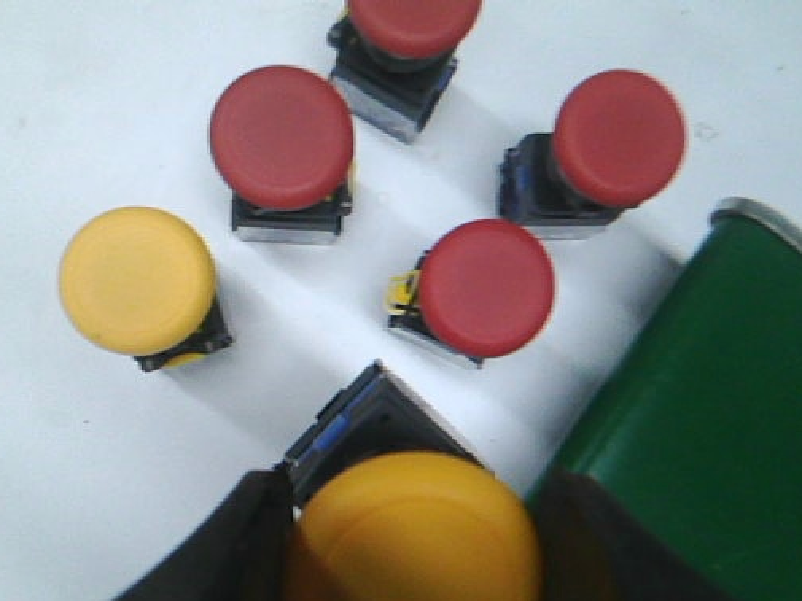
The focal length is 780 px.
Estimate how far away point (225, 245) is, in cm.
27.7
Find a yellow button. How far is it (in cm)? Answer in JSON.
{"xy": [136, 269], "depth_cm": 19.9}
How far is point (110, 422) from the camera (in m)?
0.268
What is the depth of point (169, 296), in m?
0.200
